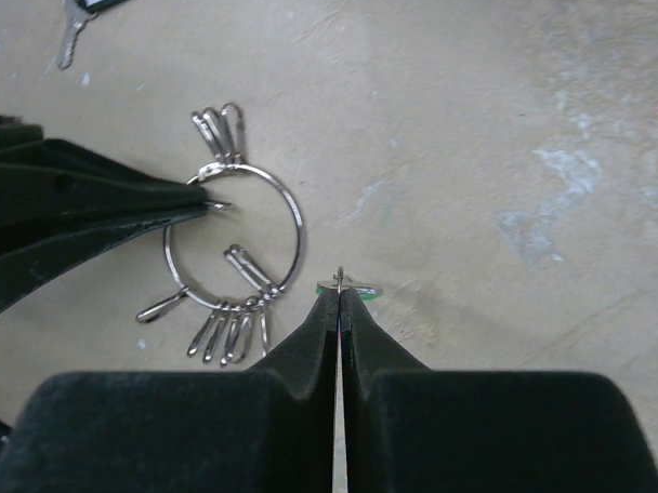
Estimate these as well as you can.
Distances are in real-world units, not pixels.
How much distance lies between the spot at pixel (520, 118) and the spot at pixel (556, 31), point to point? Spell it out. four centimetres
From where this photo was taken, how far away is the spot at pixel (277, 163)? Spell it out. twenty-four centimetres
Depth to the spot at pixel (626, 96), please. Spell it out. twenty centimetres
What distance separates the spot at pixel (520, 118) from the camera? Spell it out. twenty-one centimetres
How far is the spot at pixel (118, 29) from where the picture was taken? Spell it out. twenty-six centimetres
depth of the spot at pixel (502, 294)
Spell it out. twenty-one centimetres
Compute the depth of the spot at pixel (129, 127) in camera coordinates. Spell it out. twenty-six centimetres
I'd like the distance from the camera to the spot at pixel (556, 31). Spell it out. twenty centimetres
